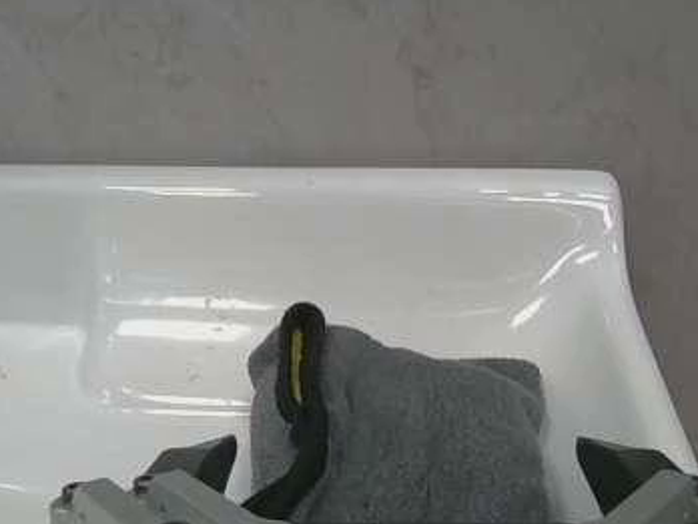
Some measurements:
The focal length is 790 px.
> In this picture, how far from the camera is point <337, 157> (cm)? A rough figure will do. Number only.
34
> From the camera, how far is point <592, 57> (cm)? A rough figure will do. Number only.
32
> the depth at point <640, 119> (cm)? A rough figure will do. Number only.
33
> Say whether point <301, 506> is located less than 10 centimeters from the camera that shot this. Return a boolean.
false
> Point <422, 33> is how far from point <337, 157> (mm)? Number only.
64
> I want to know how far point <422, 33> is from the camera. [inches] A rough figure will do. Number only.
12
